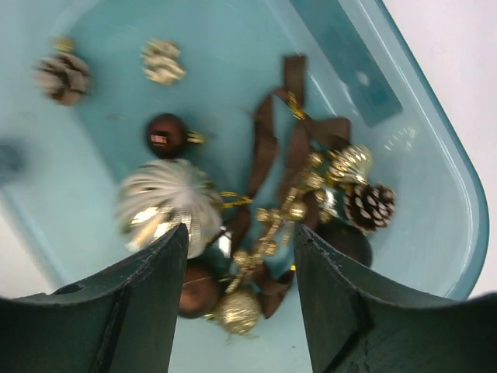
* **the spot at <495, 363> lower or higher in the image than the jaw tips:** Lower.
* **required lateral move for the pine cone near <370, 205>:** Right.
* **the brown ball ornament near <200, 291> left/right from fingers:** 0.032 m left.
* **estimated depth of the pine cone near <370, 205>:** 0.227 m.
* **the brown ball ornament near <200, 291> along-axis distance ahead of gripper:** 0.008 m.
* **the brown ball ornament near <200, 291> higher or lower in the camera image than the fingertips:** Lower.
